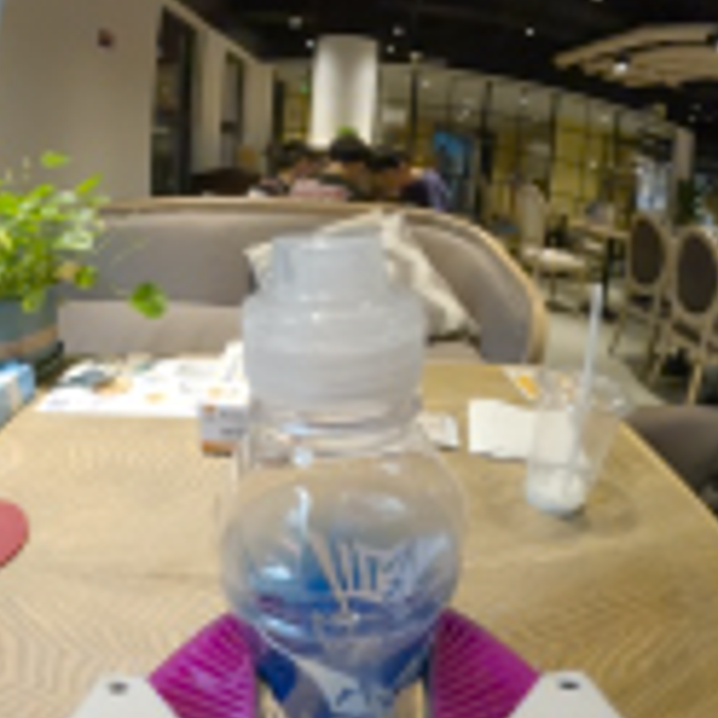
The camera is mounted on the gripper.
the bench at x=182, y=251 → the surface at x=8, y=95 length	114 cm.
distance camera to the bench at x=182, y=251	160 cm.
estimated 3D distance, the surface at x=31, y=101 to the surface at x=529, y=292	217 cm.
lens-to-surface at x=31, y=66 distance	158 cm.
